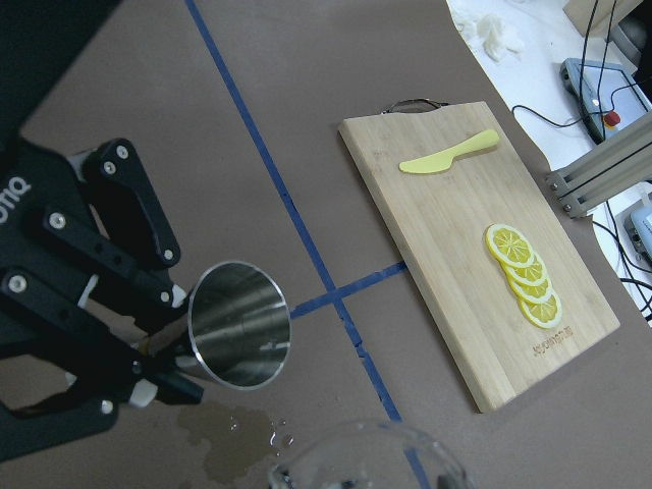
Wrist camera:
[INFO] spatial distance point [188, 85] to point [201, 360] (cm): 37
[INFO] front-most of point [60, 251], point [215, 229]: point [60, 251]
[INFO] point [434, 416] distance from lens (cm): 42
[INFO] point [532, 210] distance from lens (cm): 57
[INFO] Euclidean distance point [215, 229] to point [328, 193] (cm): 13
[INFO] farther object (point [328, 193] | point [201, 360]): point [328, 193]
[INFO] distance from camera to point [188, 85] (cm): 47
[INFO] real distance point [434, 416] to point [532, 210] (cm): 29
